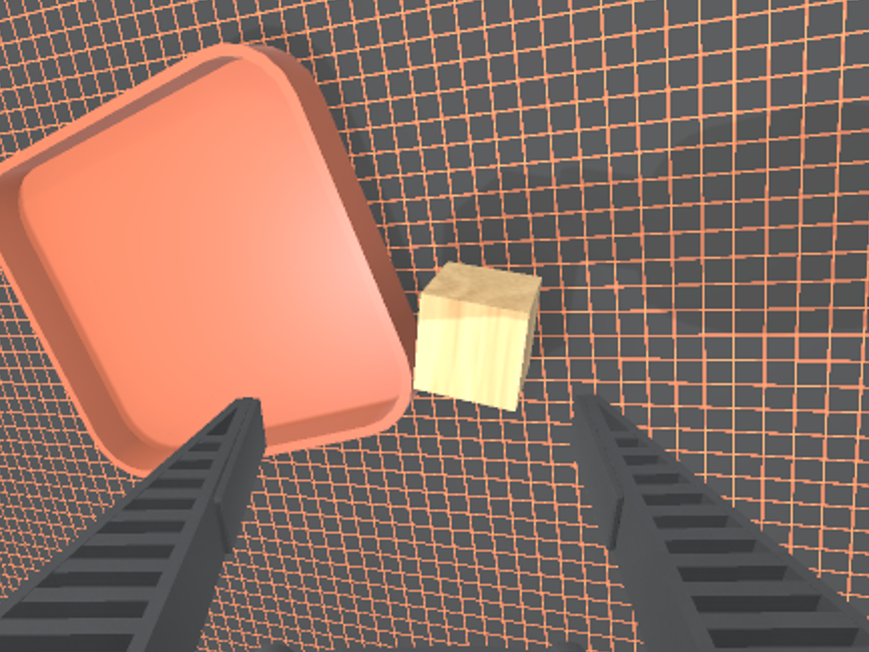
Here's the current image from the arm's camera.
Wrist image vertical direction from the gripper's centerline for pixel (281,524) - down
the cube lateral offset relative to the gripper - right: 0.017 m
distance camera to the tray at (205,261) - 0.226 m
